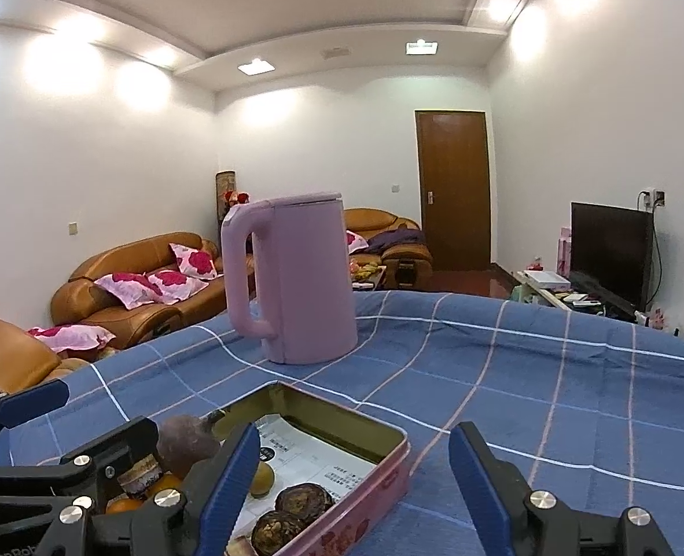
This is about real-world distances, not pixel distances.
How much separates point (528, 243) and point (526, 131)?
3.564 feet

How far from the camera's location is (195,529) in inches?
2.46

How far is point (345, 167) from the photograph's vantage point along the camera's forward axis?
4286mm

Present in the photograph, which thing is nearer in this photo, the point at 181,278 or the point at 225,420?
the point at 225,420

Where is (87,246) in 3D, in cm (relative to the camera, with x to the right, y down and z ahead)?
(-206.3, -34.7, 236.0)

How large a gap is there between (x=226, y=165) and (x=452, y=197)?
9.711ft

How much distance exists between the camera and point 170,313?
2.04 meters

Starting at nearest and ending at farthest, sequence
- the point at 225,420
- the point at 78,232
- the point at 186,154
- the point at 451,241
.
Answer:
1. the point at 225,420
2. the point at 78,232
3. the point at 186,154
4. the point at 451,241

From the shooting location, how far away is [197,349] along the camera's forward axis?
18.34 inches

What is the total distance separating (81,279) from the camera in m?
2.08

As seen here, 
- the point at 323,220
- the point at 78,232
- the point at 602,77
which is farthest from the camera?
the point at 78,232

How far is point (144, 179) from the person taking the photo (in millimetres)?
3083

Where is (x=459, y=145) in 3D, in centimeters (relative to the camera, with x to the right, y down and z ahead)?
(142.5, -168.8, 404.5)

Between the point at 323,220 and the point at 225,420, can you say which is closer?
the point at 225,420

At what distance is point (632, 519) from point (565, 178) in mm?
2761

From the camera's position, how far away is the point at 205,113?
4.15 meters

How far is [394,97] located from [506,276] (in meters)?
2.58

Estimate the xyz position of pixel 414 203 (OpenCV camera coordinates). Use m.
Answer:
(0.872, -0.933, 4.264)

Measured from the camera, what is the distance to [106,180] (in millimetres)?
2561

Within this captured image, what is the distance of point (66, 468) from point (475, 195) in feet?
14.96

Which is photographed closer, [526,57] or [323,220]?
[323,220]

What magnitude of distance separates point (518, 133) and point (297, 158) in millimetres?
2622

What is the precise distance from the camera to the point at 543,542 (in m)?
0.05
